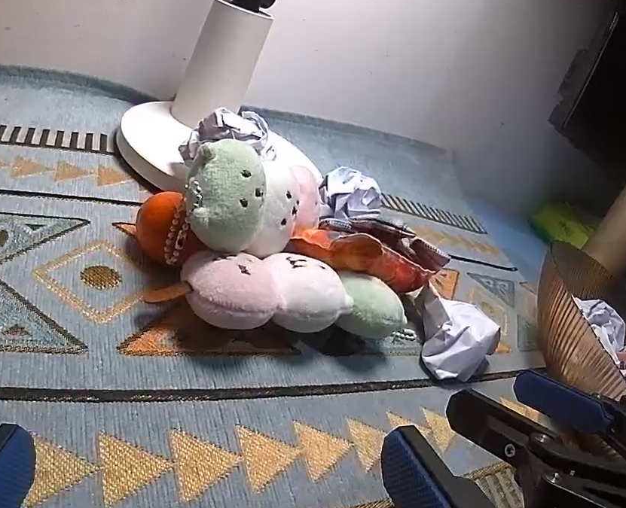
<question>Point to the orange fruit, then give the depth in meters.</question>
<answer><160, 232>, 0.206 meters</answer>
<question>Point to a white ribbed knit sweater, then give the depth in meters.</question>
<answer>I don't see any white ribbed knit sweater in this image.</answer>
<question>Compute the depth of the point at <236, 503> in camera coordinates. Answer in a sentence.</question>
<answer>The range from the camera to the point at <236, 503> is 0.142 meters.</answer>
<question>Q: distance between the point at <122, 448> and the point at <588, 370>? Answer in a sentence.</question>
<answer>The actual distance between the point at <122, 448> and the point at <588, 370> is close to 0.263 meters.</answer>
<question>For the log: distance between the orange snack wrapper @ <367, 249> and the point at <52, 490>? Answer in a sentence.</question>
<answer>The distance of the orange snack wrapper @ <367, 249> from the point at <52, 490> is about 0.174 meters.</answer>
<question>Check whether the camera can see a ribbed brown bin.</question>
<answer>yes</answer>
